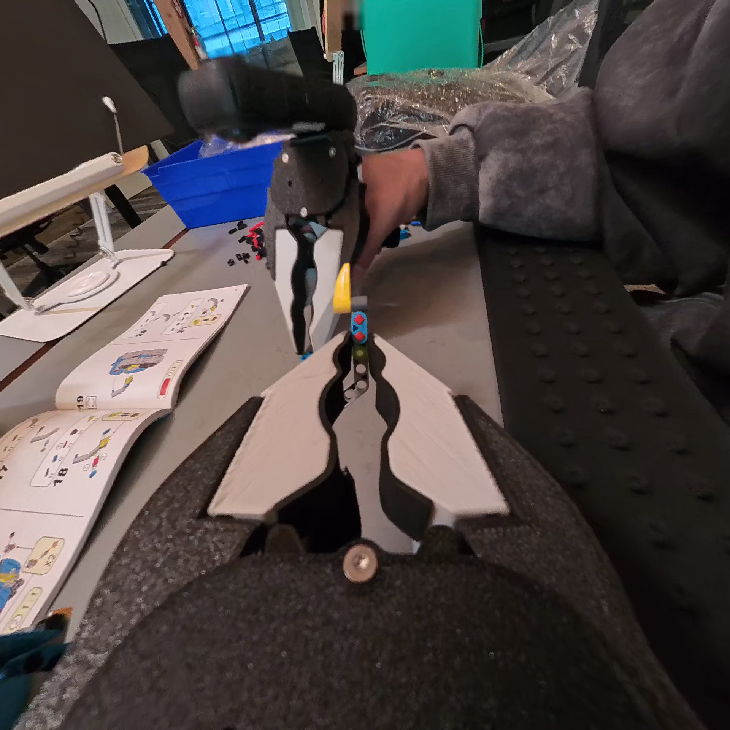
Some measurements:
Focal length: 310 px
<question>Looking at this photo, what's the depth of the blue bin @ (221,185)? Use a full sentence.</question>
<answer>The scene depth at the blue bin @ (221,185) is 50.6cm.</answer>
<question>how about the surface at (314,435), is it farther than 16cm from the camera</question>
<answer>No.</answer>
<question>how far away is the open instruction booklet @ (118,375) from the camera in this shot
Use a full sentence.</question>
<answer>The range from the camera to the open instruction booklet @ (118,375) is 28.4cm.</answer>
